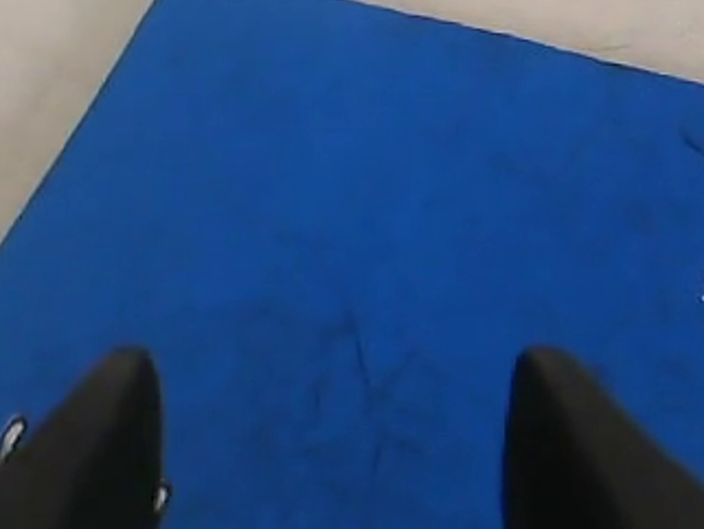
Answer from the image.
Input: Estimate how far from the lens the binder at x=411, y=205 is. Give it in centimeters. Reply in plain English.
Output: The depth of the binder at x=411, y=205 is 25.7 cm.
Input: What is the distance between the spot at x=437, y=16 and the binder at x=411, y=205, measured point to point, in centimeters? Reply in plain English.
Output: Going straight from the spot at x=437, y=16 to the binder at x=411, y=205 covers 6.6 cm.
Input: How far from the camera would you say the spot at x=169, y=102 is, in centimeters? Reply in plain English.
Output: By my estimate, the spot at x=169, y=102 is 28.4 cm from the camera.
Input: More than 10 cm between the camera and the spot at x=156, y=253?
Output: yes
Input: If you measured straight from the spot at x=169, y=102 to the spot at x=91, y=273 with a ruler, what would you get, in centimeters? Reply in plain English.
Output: The 3D distance between the spot at x=169, y=102 and the spot at x=91, y=273 comes to 5.1 cm.
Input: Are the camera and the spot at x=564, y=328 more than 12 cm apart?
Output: yes
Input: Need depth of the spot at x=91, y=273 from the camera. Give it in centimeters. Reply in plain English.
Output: The distance from the camera to the spot at x=91, y=273 comes out to 26.7 cm.
